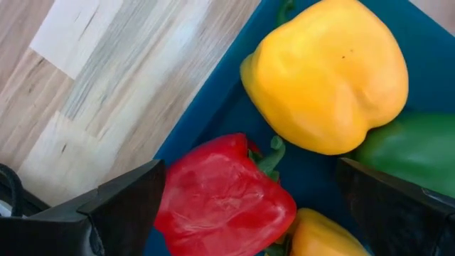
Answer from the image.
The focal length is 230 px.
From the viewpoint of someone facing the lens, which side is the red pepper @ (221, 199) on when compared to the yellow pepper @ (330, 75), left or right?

Right

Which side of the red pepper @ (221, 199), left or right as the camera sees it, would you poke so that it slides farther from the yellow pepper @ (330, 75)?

Right

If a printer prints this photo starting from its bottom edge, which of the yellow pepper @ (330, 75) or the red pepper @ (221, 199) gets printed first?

The red pepper

